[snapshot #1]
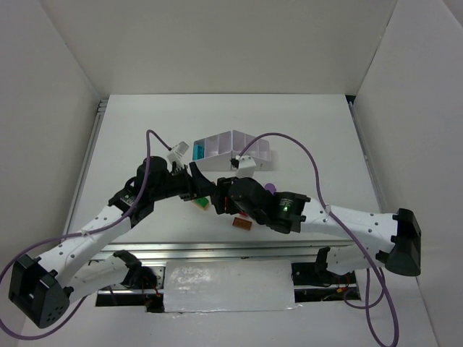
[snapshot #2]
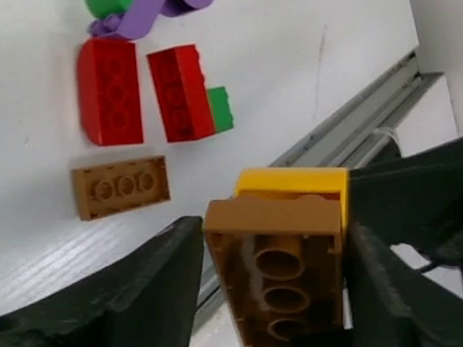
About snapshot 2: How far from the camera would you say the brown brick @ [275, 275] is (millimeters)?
The camera depth at the brown brick @ [275, 275] is 130mm.

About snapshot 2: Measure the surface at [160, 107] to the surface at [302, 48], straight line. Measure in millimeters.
The straight-line distance between the surface at [160, 107] and the surface at [302, 48] is 185mm.

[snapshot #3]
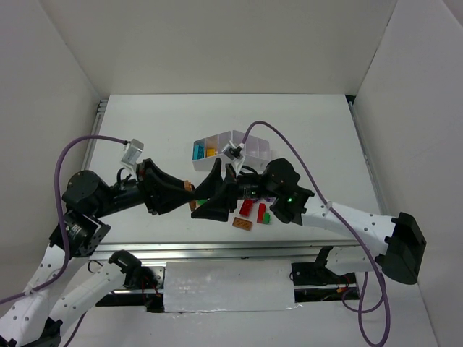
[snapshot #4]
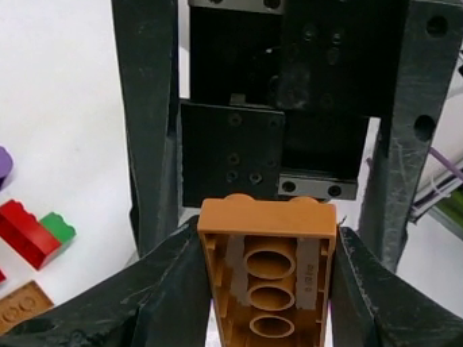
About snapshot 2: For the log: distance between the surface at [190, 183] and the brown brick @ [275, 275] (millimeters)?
In the real scene, the surface at [190, 183] and the brown brick @ [275, 275] are separated by 273mm, point to point.

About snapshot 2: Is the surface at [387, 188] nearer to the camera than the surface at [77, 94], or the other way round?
Between the surface at [77, 94] and the surface at [387, 188], the one closer to the camera is the surface at [387, 188].

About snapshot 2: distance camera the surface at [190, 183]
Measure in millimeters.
The surface at [190, 183] appears at a camera distance of 400mm.

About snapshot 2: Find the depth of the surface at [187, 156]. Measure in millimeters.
The distance between the lens and the surface at [187, 156] is 398mm.

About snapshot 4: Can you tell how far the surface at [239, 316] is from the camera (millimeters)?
Relative to the camera, the surface at [239, 316] sits at a depth of 152mm.

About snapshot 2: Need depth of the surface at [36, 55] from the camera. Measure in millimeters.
From the lens, the surface at [36, 55] is about 319mm away.

